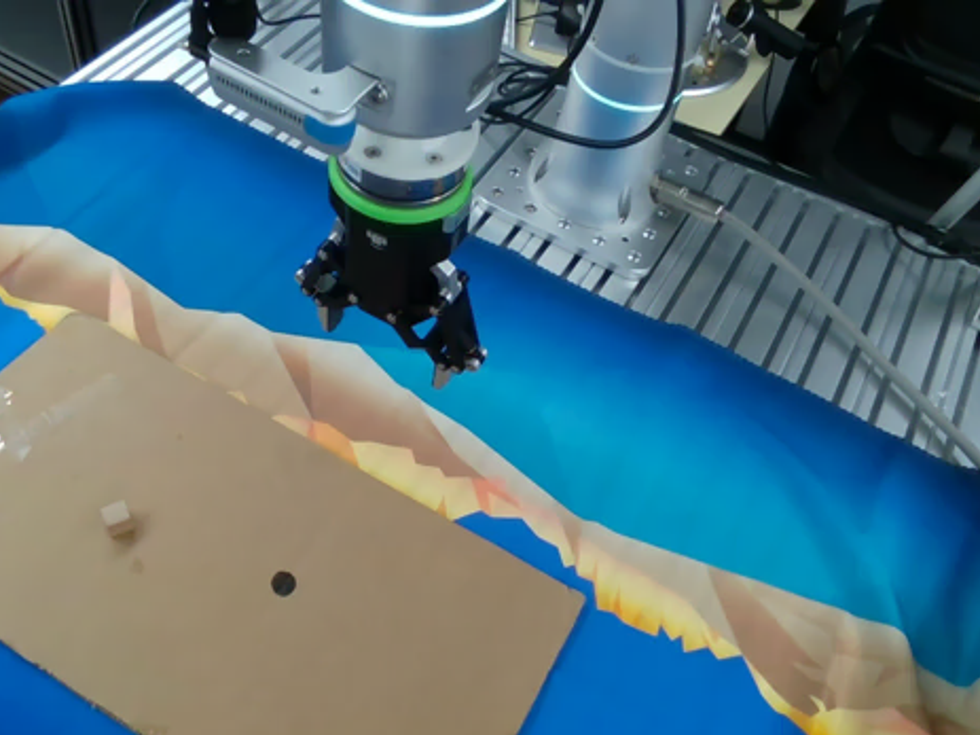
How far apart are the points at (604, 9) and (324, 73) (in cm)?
52.8
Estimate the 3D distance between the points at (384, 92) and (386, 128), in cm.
2.3
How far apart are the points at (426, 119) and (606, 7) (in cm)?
53.1
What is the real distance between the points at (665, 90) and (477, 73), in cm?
56.0
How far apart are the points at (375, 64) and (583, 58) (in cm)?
59.0
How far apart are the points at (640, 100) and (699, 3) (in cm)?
11.5
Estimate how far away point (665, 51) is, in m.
0.963
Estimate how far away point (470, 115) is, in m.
0.526
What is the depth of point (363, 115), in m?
0.516
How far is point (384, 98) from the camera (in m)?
0.502
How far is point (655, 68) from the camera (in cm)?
97.8
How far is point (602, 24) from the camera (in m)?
0.970
